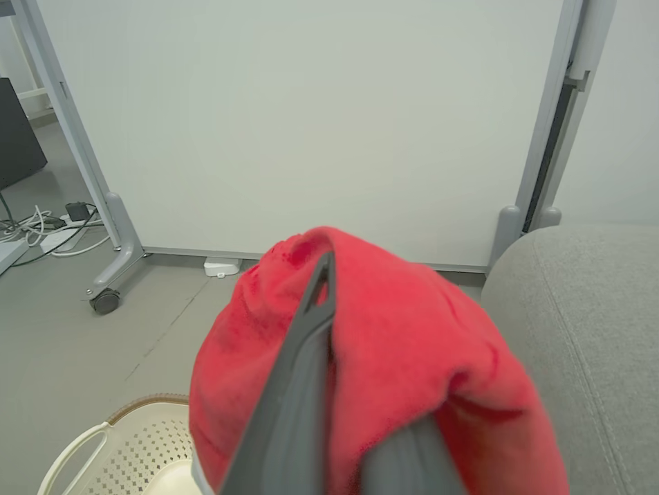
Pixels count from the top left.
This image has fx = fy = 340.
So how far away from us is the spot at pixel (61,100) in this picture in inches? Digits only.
29.8
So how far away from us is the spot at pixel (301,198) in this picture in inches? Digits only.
30.6
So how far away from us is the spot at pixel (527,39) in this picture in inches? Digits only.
20.5
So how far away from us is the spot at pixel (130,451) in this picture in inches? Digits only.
18.7
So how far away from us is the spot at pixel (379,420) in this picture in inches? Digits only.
2.4
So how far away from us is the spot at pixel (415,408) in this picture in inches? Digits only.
2.5
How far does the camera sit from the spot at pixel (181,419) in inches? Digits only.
18.9
